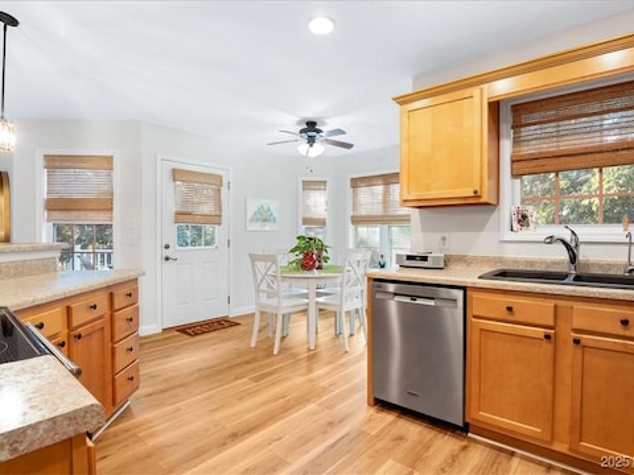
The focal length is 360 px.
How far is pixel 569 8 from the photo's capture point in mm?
1978

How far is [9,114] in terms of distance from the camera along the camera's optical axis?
155 inches

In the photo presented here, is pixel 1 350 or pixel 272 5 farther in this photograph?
pixel 272 5

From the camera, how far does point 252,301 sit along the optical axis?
529cm

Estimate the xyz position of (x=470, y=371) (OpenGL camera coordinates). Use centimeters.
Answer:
(86, -75, -198)

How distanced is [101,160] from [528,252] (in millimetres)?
4258

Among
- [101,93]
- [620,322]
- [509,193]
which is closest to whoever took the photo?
[620,322]

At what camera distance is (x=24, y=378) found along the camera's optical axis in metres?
0.75

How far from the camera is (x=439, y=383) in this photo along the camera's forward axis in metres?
2.09

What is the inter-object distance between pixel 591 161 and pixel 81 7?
3119 mm

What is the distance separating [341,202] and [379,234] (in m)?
0.82

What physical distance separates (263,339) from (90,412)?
337 centimetres

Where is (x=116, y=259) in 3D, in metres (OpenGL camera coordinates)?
(-2.19, -0.24, -4.12)

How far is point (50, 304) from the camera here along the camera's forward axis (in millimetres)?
1790

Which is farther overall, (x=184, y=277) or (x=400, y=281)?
(x=184, y=277)

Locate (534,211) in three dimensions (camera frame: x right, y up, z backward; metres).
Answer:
(1.50, 0.18, -2.41)

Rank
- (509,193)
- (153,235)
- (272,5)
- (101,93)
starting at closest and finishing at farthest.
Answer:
(272,5) → (509,193) → (101,93) → (153,235)

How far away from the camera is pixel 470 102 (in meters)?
2.31

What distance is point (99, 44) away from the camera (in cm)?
251

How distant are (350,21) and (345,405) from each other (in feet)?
8.04

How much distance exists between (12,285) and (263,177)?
362cm

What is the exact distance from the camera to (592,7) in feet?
6.43

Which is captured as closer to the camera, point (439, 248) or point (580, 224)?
point (580, 224)
